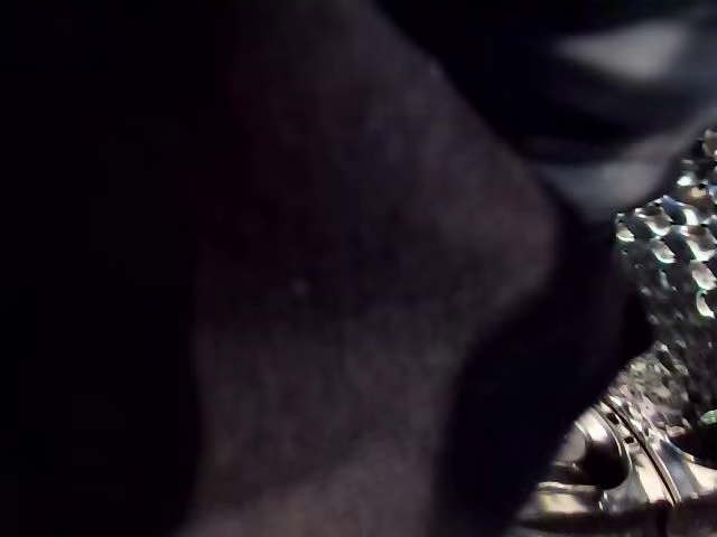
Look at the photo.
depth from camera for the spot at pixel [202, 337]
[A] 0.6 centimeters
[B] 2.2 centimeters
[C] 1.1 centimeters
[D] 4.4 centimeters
D
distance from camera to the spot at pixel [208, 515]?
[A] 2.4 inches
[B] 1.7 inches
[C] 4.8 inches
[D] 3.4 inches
B
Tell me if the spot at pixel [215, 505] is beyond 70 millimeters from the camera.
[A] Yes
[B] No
B
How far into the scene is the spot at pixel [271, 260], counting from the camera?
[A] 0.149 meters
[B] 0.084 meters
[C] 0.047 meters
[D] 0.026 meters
C
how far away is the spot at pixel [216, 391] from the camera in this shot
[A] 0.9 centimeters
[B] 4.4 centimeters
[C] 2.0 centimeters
B
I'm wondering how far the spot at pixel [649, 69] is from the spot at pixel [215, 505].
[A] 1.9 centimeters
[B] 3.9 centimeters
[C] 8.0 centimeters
C
